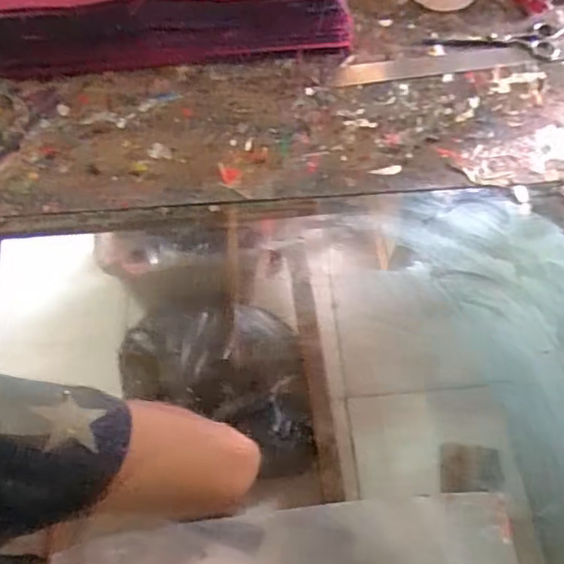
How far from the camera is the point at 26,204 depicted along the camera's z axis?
54.1 cm

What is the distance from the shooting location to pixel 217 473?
69.2 centimetres

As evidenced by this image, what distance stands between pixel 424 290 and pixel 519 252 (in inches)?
3.79

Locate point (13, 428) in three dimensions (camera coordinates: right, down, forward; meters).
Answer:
(-0.237, 0.129, 0.549)

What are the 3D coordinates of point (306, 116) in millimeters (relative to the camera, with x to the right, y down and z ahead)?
(25, -164, 595)

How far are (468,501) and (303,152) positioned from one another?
1.111 ft

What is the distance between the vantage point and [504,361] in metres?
0.480

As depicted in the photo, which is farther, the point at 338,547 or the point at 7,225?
the point at 7,225

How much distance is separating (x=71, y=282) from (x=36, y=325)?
9.3 cm

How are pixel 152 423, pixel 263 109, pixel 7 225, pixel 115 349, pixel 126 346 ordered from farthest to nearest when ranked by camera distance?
pixel 115 349 → pixel 126 346 → pixel 152 423 → pixel 263 109 → pixel 7 225

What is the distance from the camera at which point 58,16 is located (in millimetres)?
565

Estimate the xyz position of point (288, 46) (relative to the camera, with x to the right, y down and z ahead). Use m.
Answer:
(0.008, -0.241, 0.614)

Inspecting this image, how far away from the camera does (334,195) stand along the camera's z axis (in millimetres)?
552

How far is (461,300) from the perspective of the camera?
50.6 centimetres

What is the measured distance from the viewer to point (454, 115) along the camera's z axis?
59.7cm

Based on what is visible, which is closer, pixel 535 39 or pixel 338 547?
pixel 338 547

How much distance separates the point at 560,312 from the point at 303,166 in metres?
0.266

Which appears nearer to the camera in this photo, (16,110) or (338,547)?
(338,547)

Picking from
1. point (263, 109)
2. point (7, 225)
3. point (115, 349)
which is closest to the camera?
point (7, 225)

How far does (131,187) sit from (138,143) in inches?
1.94

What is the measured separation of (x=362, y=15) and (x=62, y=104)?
332 mm

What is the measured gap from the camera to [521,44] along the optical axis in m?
0.637

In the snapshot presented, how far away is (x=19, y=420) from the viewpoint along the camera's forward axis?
21.63 inches
